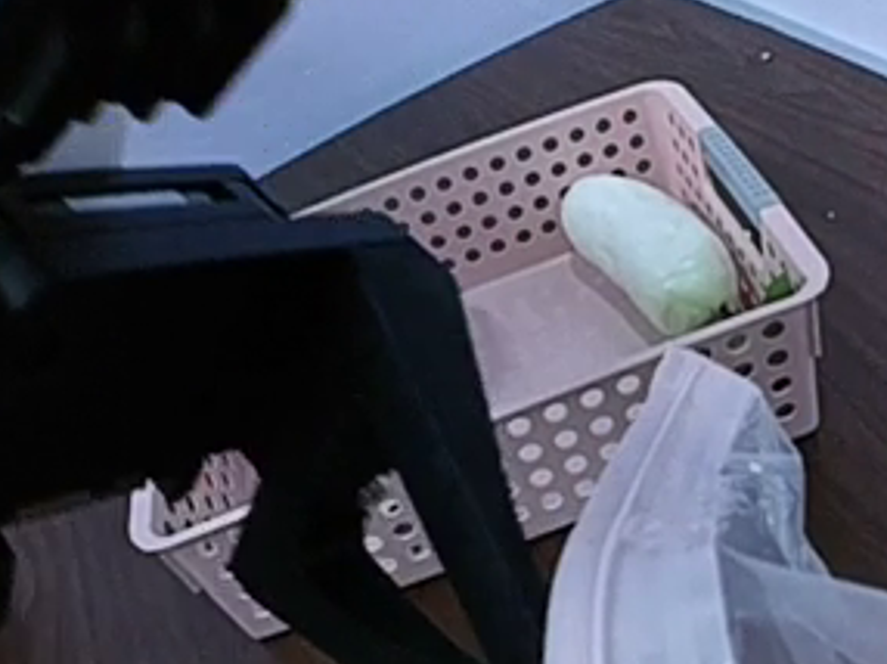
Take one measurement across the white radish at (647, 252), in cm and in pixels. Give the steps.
Real size ≈ 4.9 cm
Edge pixels: (618, 283), (689, 209)
Size in the image = sqrt((689 - 618)^2 + (283 - 209)^2) = 103 px
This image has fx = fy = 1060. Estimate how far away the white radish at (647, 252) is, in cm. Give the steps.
Depth = focal length * real size / size in the image = 1060 * 4.9 / 103 = 50.4 cm
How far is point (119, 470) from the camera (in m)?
0.154
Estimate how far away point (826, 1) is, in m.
0.704
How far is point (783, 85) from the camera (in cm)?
65.9
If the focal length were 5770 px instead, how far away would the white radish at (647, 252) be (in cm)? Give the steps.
Depth = focal length * real size / size in the image = 5770 * 4.9 / 103 = 274.5 cm
